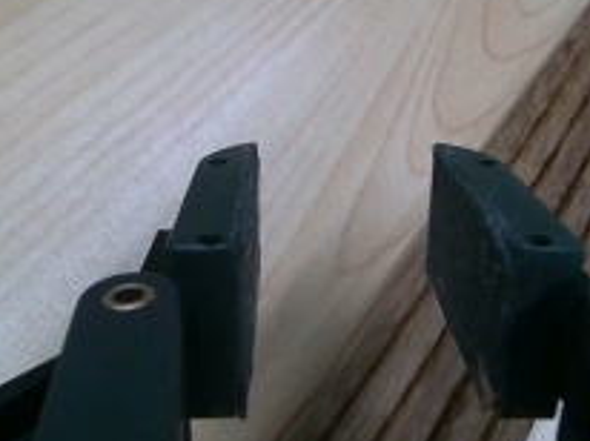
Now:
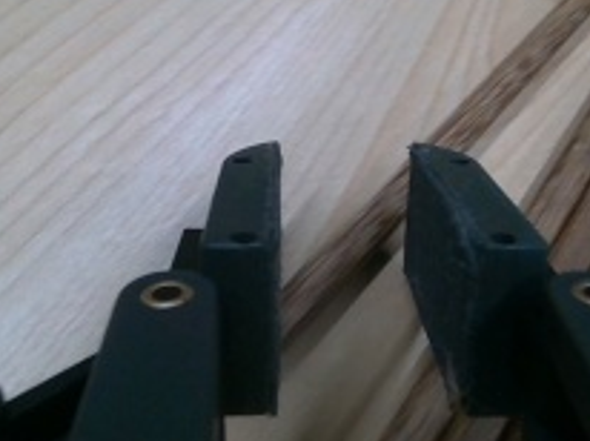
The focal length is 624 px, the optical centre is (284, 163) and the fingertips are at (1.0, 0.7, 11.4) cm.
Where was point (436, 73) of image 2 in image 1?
[387, 117]
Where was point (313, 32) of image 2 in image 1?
[280, 78]
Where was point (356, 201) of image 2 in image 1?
[315, 228]
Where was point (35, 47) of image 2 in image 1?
[29, 82]
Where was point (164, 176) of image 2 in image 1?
[144, 202]
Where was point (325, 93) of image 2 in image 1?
[289, 132]
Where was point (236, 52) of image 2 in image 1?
[211, 94]
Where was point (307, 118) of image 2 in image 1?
[273, 154]
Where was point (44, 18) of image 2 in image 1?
[38, 57]
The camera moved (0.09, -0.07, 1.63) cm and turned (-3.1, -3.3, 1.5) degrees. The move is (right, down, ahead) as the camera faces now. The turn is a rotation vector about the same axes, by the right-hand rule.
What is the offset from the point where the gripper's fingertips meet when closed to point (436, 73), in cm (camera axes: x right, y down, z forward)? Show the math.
Match in image 1: (387, 117)
Lens distortion: small
Corrected for the turn = (387, 117) rotated by (3.1, 3.3, -1.5) degrees = (423, 79)
Disparity in x = 423 − 436 = -13 px
Pixels from centre = 423 − 284 = 139 px
Depth = (focal length × move right − pixels from centre × move ahead) / disparity = (624 × 0.09 − 139 × 1.63) / (-13) = (56.16 − 226.57) / (-13) = -170.41 / (-13) = 13.1 cm
Right of the camera = (x − centre x) × depth / focal length = (436 − 284) × 13.1 / 624 = 3.2 cm
Down from the camera = (y − centre y) × depth / focal length = (73 − 163) × 13.1 / 624 = -1.9 cm
Offset = (right, down, depth) − fingertips = (3.2, -1.9, 13.1) − (1.0, 0.7, 11.4) = (2.2, -2.6, 1.7) cm
Between the fingers? no
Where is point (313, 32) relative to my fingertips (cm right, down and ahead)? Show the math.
Match in image 1: (280, 78)
Lens distortion: small
Corrected for the turn = (280, 78) rotated by (3.1, 3.3, -1.5) degrees = (313, 43)
Disparity in y = 43 − 32 = 11 px
Pixels from centre = 43 − 163 = -120 px
Depth = (focal length × move down − pixels from centre × move ahead) / disparity = (624 × (-0.07) − (-120) × 1.63) / 11 = (-43.68 − (-195.6)) / 11 = 151.92 / 11 = 13.8 cm
Right of the camera = (x − centre x) × depth / focal length = (313 − 284) × 13.8 / 624 = 0.6 cm
Down from the camera = (y − centre y) × depth / focal length = (32 − 163) × 13.8 / 624 = -2.9 cm
Offset = (right, down, depth) − fingertips = (0.6, -2.9, 13.8) − (1.0, 0.7, 11.4) = (-0.4, -3.6, 2.4) cm
Between the fingers? no
